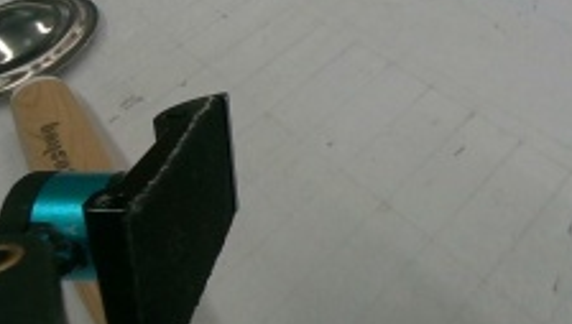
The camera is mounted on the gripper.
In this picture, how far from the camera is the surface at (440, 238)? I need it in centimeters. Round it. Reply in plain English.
In this image, the depth of the surface at (440, 238) is roughly 16cm.
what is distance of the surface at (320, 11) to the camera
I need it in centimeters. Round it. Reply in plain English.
The depth of the surface at (320, 11) is 23cm.
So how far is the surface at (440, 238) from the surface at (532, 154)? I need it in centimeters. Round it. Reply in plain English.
The distance of the surface at (440, 238) from the surface at (532, 154) is about 4cm.
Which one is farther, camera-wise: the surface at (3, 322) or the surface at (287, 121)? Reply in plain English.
For the surface at (3, 322) versus the surface at (287, 121), the deeper object is the surface at (287, 121).
